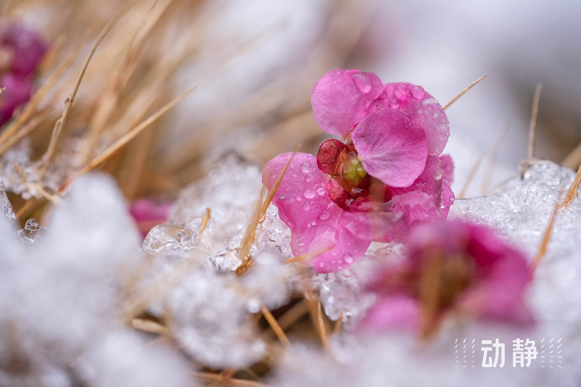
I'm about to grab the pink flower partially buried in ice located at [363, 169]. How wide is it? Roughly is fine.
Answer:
around 1 inch
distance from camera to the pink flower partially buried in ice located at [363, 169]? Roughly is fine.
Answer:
around 2 inches
